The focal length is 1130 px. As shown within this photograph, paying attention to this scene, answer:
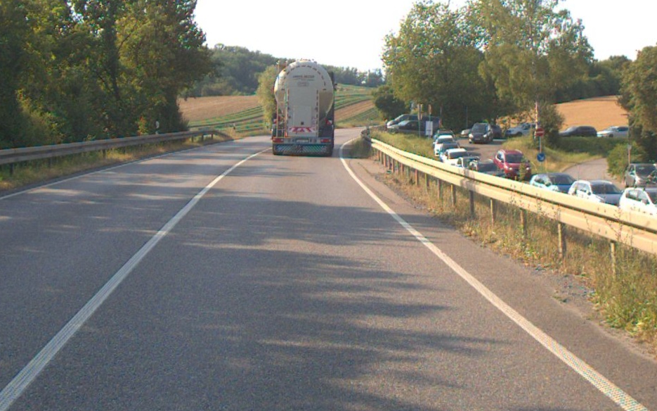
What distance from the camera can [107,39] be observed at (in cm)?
5605

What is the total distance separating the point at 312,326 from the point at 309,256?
474 cm

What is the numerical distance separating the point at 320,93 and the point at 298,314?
37126 mm

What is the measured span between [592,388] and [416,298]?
364 centimetres

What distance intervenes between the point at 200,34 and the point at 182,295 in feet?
193

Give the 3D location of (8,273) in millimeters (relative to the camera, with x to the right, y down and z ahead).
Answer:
(-3301, 666, 11689)

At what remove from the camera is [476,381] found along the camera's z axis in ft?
23.4

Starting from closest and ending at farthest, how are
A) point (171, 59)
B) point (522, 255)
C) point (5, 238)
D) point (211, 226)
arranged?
point (522, 255) < point (5, 238) < point (211, 226) < point (171, 59)

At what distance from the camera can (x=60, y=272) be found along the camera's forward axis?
11.9 meters

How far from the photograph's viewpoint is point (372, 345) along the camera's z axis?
8.18m

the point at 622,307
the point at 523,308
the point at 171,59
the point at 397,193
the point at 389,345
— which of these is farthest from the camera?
the point at 171,59

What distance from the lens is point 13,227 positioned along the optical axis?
16.7 metres

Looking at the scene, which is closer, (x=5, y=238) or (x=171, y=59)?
(x=5, y=238)

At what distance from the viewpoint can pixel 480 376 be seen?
734 cm

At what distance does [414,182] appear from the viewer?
27925 millimetres

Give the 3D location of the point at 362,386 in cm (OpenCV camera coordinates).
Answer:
(21, 104, 700)

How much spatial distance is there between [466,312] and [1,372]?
4172 millimetres

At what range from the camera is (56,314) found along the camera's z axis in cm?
924

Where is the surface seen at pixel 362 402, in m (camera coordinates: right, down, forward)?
(0.19, 1.05, 6.51)

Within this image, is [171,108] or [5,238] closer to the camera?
[5,238]

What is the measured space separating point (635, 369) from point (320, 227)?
33.6ft

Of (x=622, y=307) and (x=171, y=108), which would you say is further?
(x=171, y=108)

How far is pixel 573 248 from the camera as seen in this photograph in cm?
1316
